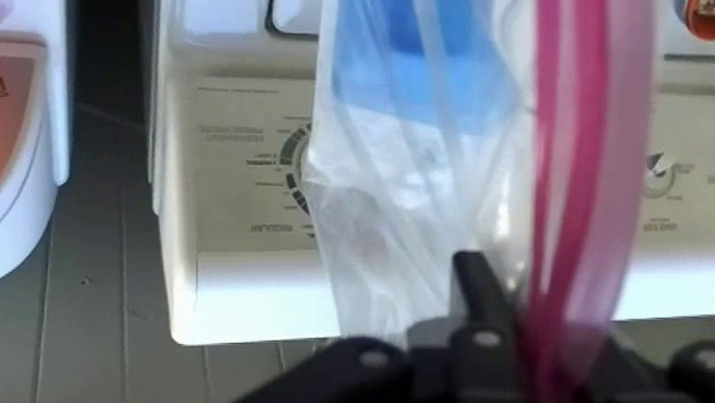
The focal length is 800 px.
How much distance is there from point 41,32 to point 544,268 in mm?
530

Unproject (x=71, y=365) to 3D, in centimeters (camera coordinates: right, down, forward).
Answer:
(-27.3, 15.7, 75.3)

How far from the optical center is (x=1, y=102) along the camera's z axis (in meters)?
0.538

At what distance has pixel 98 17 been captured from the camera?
1075mm

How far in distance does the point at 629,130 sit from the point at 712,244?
632mm

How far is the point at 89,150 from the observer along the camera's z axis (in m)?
0.930

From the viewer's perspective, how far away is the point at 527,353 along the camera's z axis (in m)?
0.136

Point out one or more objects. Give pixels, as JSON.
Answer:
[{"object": "bag", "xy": [419, 183]}]

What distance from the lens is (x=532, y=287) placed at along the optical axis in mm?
136

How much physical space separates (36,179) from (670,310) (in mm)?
548

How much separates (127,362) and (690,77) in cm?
60.6

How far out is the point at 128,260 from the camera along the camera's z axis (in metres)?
0.850

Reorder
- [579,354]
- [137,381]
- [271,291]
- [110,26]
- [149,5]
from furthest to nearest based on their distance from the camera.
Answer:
[110,26] → [137,381] → [149,5] → [271,291] → [579,354]

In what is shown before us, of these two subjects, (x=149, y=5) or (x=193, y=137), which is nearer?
(x=193, y=137)

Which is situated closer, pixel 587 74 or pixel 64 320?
pixel 587 74

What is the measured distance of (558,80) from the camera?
129mm

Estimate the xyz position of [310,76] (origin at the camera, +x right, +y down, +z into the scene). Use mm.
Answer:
(-39, -103, 663)

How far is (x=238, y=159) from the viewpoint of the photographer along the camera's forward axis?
57.6 cm
